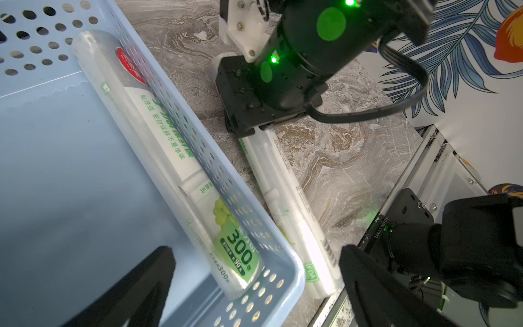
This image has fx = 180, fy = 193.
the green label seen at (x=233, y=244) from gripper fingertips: 10 centimetres
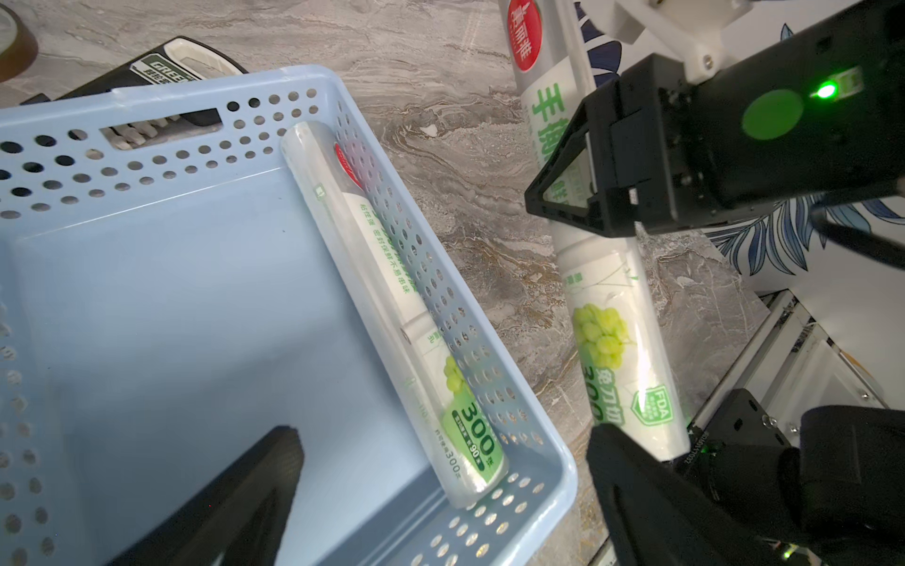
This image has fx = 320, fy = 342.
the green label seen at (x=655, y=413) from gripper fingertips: 15 centimetres
